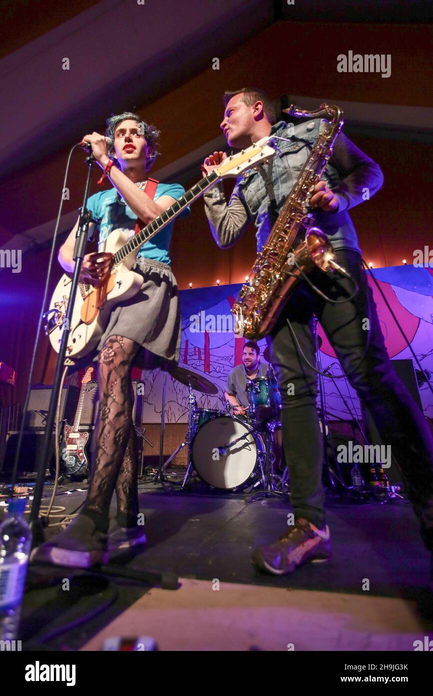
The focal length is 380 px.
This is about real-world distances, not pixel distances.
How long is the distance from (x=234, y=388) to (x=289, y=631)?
5.26 metres

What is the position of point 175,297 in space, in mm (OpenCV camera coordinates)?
(-250, -307, 2275)

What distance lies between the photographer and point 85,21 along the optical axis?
518 cm

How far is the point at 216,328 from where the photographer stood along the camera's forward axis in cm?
766

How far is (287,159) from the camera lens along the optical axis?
2.26m

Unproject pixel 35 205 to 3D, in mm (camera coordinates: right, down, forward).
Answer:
(-3321, -2614, 6906)

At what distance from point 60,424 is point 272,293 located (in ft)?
13.2

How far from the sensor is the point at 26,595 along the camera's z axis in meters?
1.33

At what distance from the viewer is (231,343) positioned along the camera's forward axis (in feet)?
24.6

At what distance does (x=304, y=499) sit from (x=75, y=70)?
6.63 meters

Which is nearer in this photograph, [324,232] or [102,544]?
[102,544]

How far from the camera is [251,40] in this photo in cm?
691

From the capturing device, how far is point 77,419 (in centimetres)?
619

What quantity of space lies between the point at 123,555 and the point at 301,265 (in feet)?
5.47

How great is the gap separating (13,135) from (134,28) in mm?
2407

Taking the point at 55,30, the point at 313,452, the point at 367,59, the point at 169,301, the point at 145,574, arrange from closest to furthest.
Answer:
the point at 145,574
the point at 313,452
the point at 169,301
the point at 55,30
the point at 367,59

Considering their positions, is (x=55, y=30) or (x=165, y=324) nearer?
(x=165, y=324)

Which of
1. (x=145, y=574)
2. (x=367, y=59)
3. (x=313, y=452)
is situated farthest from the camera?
(x=367, y=59)

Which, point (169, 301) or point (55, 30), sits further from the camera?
point (55, 30)

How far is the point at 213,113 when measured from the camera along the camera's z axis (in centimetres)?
735

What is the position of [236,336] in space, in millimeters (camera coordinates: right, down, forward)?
(383, -218, 7281)

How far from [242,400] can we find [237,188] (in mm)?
4191

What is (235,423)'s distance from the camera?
17.5 ft
